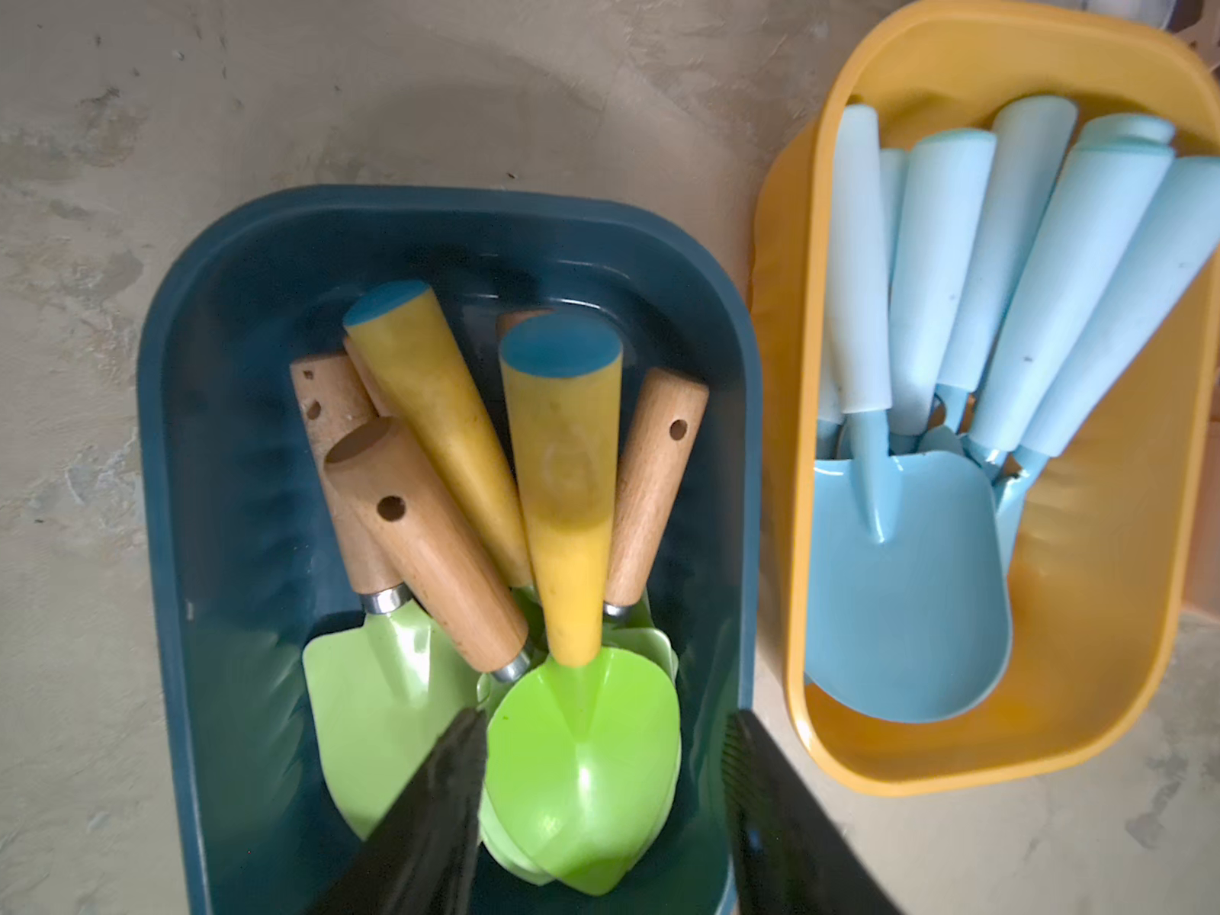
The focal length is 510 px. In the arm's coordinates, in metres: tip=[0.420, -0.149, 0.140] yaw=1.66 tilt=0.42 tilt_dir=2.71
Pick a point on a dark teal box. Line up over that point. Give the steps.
Dark teal box: at (165, 475)
Going straight down, the gripper lands at: (576, 621)
Offset right in the image ≈ -0.099 m
Offset up in the image ≈ 0.040 m
Image right, in the arm's axes = (cos(yaw), sin(yaw)) = (cos(1.66), sin(1.66)) = (-0.089, 0.996)
Image up, in the arm's axes = (-sin(yaw), cos(yaw)) = (-0.996, -0.089)
Move = offset right * image right + offset up * image up = -0.099 * (-0.089, 0.996) + 0.040 * (-0.996, -0.089) = (-0.031, -0.102) m
Target = tip + move = (0.420, -0.149) + (-0.031, -0.102) = (0.389, -0.251) m
Length of the move = sqrt((-0.031)^2 + (-0.102)^2) = 0.107 m
Lined up to begin with (within 0.02 m)? 0.107 >= 0.02, so no
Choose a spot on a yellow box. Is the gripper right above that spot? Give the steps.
Yellow box: at (1139, 515)
Going straight down, the gripper lands at: (576, 621)
Offset right in the image ≈ 0.225 m
Offset up in the image ≈ 0.013 m
Image right, in the arm's axes = (cos(yaw), sin(yaw)) = (cos(1.66), sin(1.66)) = (-0.089, 0.996)
Image up, in the arm's axes = (-sin(yaw), cos(yaw)) = (-0.996, -0.089)
Move = offset right * image right + offset up * image up = 0.225 * (-0.089, 0.996) + 0.013 * (-0.996, -0.089) = (-0.033, 0.223) m
Target = tip + move = (0.420, -0.149) + (-0.033, 0.223) = (0.387, 0.074) m
Length of the move = sqrt((-0.033)^2 + 0.223^2) = 0.225 m
Lined up (within 0.02 m)? 0.225 >= 0.02, so no
